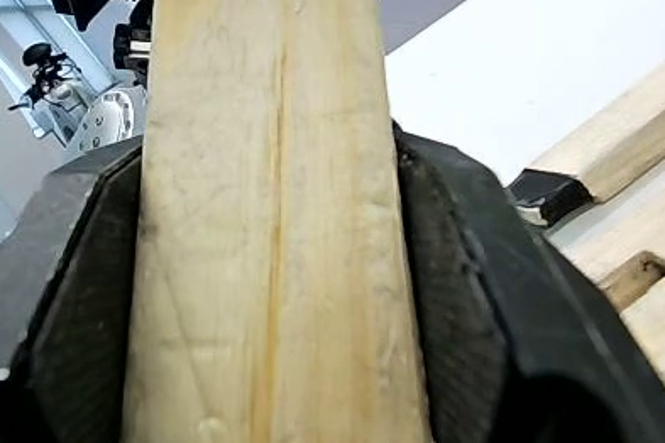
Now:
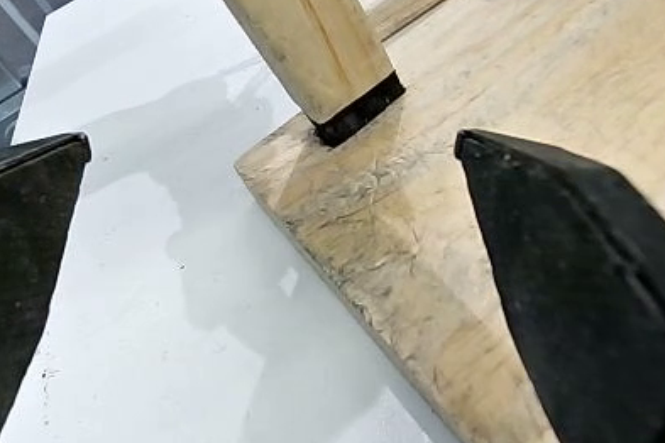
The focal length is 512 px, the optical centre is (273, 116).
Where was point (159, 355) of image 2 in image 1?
out of view
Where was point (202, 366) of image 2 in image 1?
out of view
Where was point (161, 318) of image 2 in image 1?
out of view
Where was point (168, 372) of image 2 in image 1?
out of view
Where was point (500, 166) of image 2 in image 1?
on the gripper
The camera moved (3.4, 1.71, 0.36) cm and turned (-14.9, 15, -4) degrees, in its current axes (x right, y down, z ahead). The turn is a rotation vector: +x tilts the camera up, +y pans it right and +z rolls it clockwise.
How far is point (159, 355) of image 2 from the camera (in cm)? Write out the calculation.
In image 1: out of view, so can't triangulate
Estimated depth ≈ 18.3 cm
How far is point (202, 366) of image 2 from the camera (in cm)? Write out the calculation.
In image 1: out of view, so can't triangulate
Estimated depth ≈ 17.1 cm
